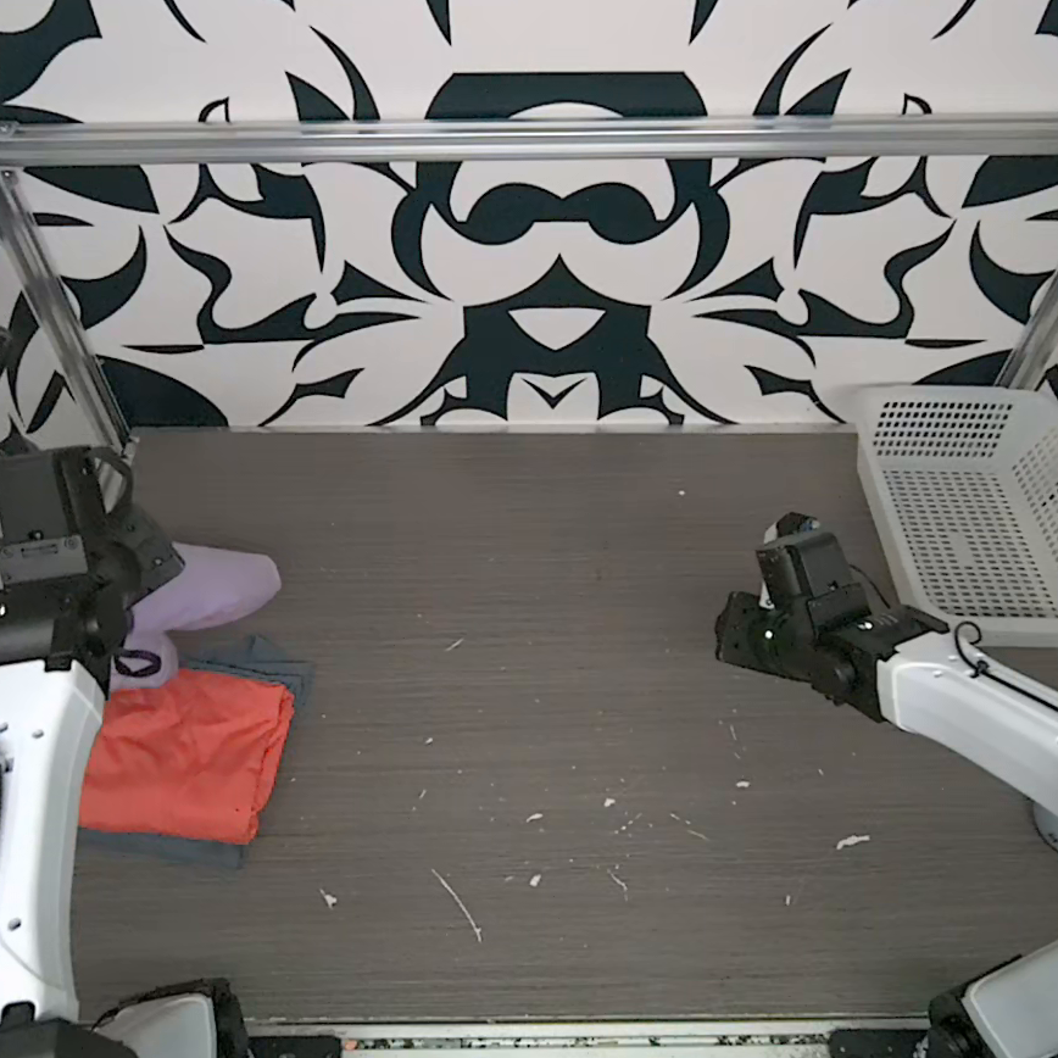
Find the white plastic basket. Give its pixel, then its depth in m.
(997, 521), 1.139 m
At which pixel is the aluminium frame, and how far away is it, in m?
(5, 146), 0.944 m
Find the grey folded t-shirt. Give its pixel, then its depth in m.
(276, 661), 1.006 m
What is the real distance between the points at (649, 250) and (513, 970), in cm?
77.9
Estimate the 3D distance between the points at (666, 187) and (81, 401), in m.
0.78
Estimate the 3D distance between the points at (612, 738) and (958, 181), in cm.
71.7
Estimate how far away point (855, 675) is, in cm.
65.6
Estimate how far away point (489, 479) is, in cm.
125.8
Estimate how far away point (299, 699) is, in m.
0.97
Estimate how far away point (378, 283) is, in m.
1.11
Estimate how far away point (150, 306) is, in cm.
113.0
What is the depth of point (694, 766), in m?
0.93
